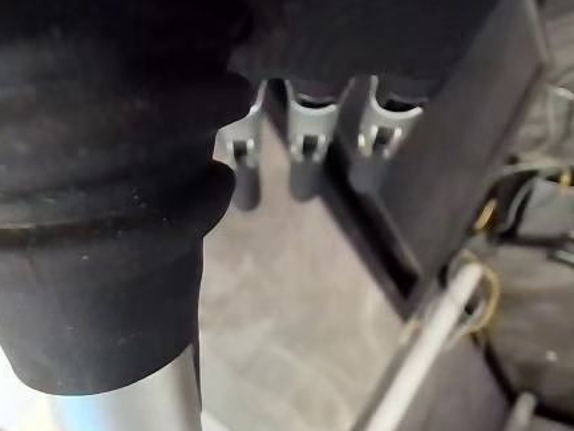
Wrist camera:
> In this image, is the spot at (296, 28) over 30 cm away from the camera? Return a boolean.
False
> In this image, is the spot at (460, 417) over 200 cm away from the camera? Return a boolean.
False
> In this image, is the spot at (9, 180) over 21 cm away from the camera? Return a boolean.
False
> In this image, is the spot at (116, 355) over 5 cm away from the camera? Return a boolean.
True
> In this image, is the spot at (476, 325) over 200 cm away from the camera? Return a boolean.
False
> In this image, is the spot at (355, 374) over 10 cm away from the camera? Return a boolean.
True
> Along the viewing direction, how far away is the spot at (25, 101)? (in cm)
8 cm.
